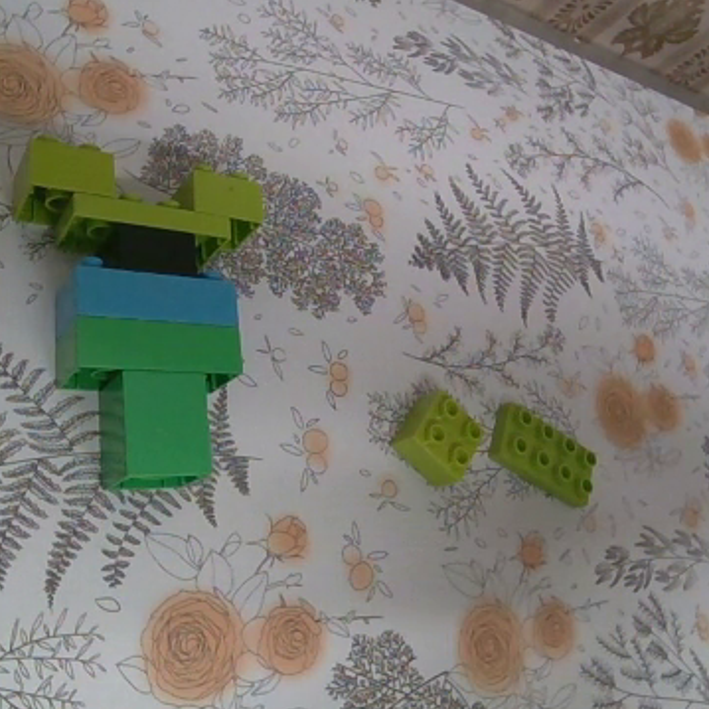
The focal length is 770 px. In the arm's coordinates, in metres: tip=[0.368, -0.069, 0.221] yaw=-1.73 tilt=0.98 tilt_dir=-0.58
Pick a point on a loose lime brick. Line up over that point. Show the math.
Loose lime brick: at (437, 439)
Spot straight below the gripper: (20, 660)
Error right in the picture ≈ 0.166 m
Error up in the picture ≈ 0.095 m
Picture right, in the arm's axes = (cos(yaw), sin(yaw)) = (cos(-1.73), sin(-1.73)) = (-0.159, -0.987)
Picture up, in the arm's axes = (-sin(yaw), cos(yaw)) = (0.987, -0.159)
Move = error right × picture right + error up × picture up = 0.166 × (-0.159, -0.987) + 0.095 × (0.987, -0.159) = (0.067, -0.179) m
Target = tip + move = (0.368, -0.069) + (0.067, -0.179) = (0.435, -0.248) m
Distance to move = √(0.067² + (-0.179)²) = 0.191 m
Lined up already (within 0.02 m)? 0.191 ≥ 0.02, so no
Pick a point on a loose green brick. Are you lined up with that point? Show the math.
Loose green brick: at (544, 453)
Spot straight below the gripper: (20, 660)
Error right in the picture ≈ 0.239 m
Error up in the picture ≈ 0.099 m
Picture right, in the arm's axes = (cos(yaw), sin(yaw)) = (cos(-1.73), sin(-1.73)) = (-0.159, -0.987)
Picture up, in the arm's axes = (-sin(yaw), cos(yaw)) = (0.987, -0.159)
Move = error right × picture right + error up × picture up = 0.239 × (-0.159, -0.987) + 0.099 × (0.987, -0.159) = (0.060, -0.252) m
Target = tip + move = (0.368, -0.069) + (0.060, -0.252) = (0.428, -0.321) m
Distance to move = √(0.060² + (-0.252)²) = 0.259 m
Lined up (within 0.02 m)? 0.259 ≥ 0.02, so no
